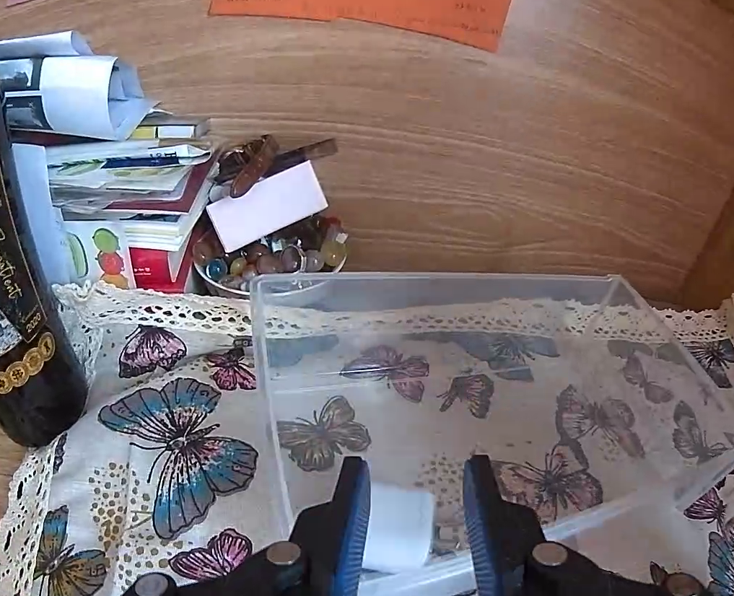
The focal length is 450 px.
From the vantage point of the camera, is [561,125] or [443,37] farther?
[561,125]

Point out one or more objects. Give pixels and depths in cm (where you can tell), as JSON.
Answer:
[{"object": "white plug adapter", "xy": [397, 532]}, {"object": "bead bowl", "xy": [266, 259], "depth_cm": 28.1}, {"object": "clear plastic box", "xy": [461, 355]}]

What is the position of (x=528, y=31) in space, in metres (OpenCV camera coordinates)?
(0.112, -0.206, 0.275)

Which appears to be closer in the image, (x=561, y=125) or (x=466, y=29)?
(x=466, y=29)

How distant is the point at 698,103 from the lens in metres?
0.303

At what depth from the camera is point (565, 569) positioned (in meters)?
0.064

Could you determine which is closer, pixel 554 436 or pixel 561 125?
pixel 554 436

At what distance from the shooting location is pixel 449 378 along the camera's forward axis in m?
0.283

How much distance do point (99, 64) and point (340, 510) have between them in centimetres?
21.3

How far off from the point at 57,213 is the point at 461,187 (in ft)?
0.965

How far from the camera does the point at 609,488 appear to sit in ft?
0.725

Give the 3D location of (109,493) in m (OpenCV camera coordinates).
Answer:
(-0.136, 0.093, 0.183)

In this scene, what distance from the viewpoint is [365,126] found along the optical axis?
1.040ft

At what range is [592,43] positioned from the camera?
0.913 ft

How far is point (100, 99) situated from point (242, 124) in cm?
14.2

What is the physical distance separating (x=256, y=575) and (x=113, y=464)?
17.1cm

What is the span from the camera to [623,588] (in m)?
0.058

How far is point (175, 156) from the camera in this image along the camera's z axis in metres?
0.215
